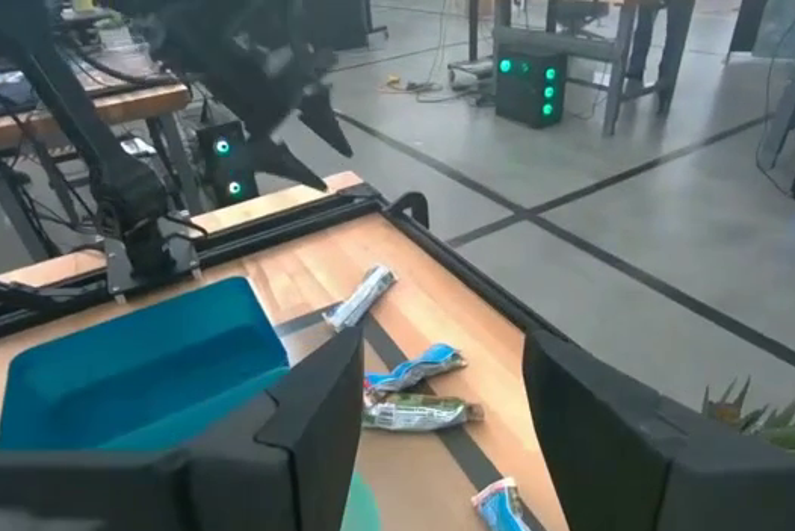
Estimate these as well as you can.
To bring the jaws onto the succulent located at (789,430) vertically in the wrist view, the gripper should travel 6.3 inches down.
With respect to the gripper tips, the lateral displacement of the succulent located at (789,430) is 9.9 inches right.
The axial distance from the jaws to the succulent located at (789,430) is 6.6 inches.
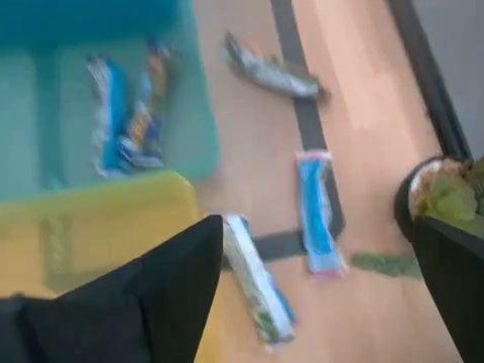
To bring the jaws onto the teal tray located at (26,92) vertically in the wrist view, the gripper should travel 0.9 inches up.
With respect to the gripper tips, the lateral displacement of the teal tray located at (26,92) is 11.2 inches left.
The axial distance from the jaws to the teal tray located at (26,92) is 9.9 inches.
